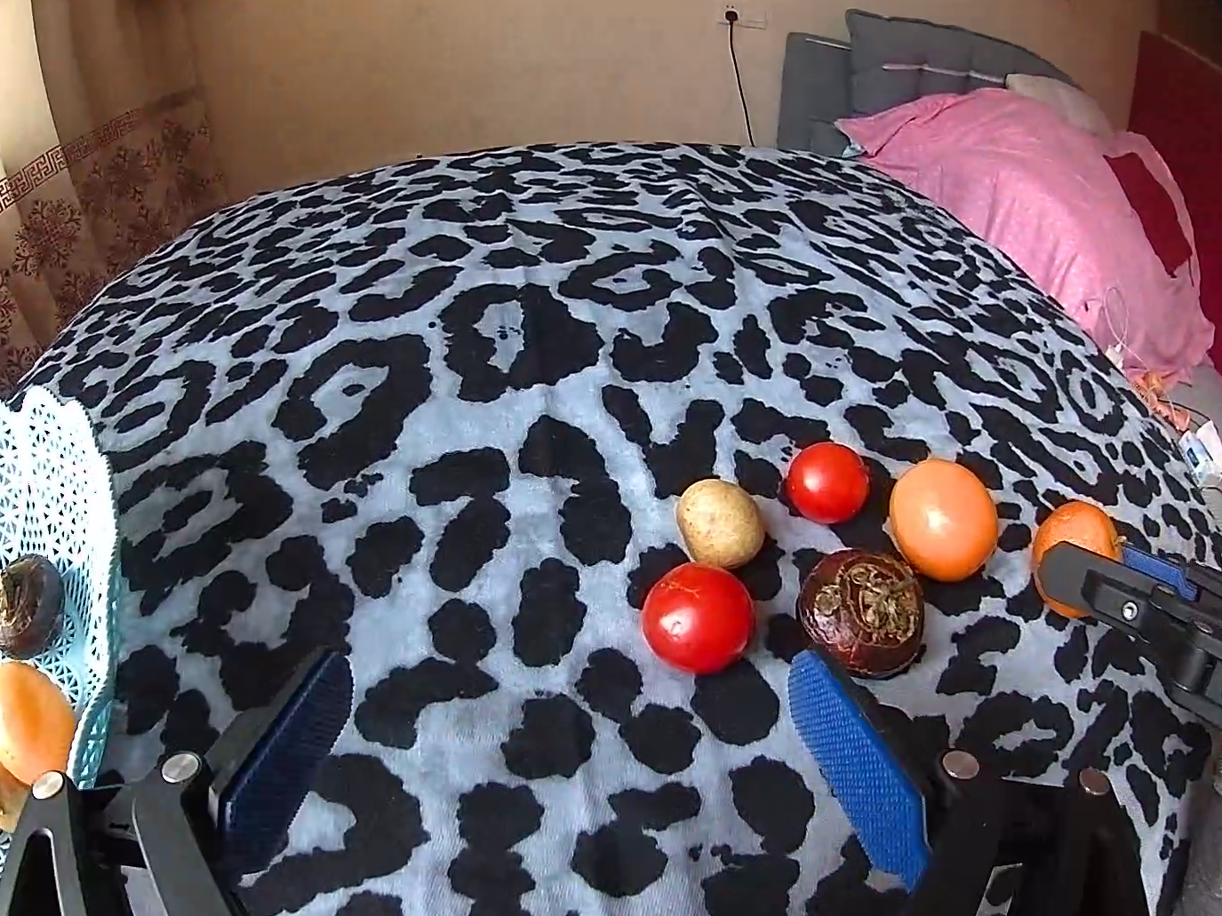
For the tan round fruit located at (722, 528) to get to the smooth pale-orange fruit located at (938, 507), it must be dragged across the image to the right.
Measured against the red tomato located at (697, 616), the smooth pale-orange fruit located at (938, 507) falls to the right in the image.
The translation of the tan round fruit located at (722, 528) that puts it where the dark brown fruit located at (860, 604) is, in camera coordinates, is 3.7 cm right, 2.1 cm down and 1.8 cm back.
